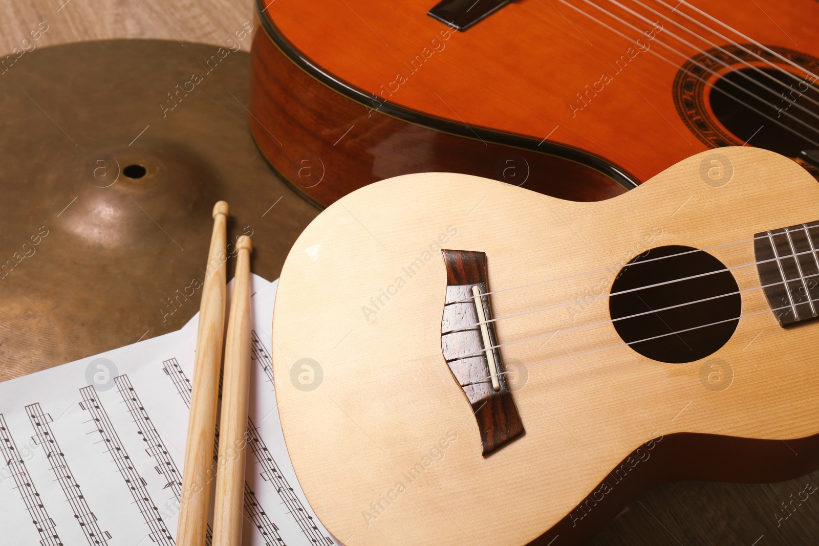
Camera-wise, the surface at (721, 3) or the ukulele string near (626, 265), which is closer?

The ukulele string near (626, 265) is in front.

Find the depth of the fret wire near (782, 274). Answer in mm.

It's 380 mm away.

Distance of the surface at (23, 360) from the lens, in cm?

The camera is 44 cm from the surface at (23, 360).

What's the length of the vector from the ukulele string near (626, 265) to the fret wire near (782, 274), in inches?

My estimate is 3 in.

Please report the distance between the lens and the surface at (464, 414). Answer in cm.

35 cm.

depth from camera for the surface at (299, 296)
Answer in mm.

379 mm, roughly.

